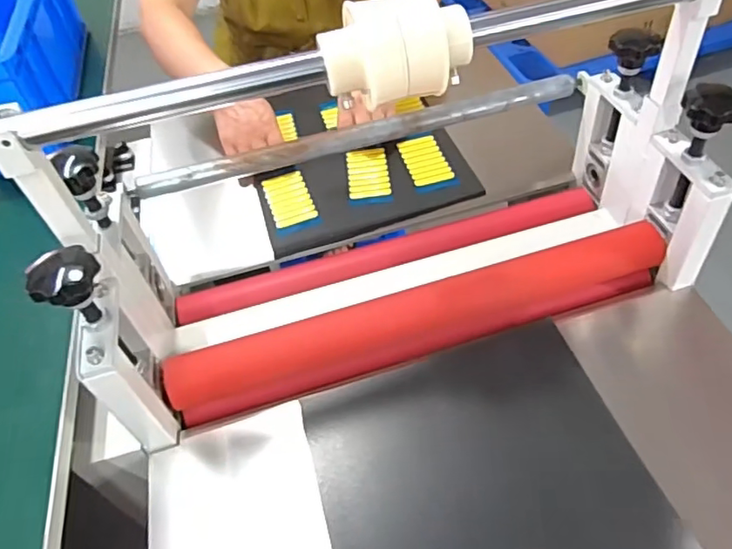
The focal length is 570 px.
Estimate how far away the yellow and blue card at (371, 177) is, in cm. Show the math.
Opposite edges: (369, 148), (369, 202)
True size: about 7.0 cm
Size in the image = 202 - 148 = 54 px
Distance = focal length * true size / size in the image = 570 * 7.0 / 54 = 73.9 cm
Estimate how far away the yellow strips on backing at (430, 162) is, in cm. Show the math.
Opposite edges: (414, 137), (439, 188)
True size: about 7.6 cm
Size in the image = sqrt((439 - 414)^2 + (188 - 137)^2) = 57 px
Distance = focal length * true size / size in the image = 570 * 7.6 / 57 = 76.0 cm
